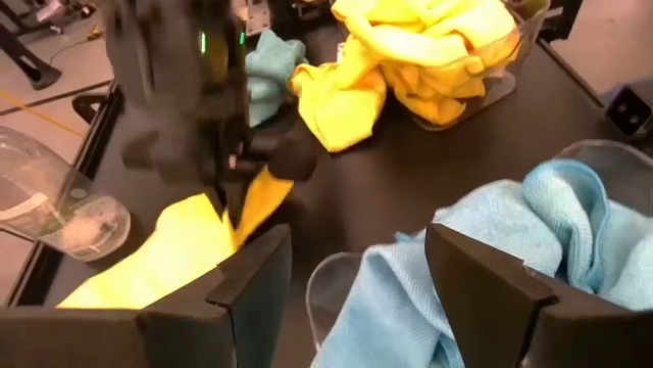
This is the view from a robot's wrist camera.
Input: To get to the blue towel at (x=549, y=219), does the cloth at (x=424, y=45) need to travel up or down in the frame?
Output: Down.
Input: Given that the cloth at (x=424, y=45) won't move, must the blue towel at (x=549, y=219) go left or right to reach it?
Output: Left.
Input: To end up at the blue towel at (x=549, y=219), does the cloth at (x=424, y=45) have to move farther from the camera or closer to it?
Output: Closer.
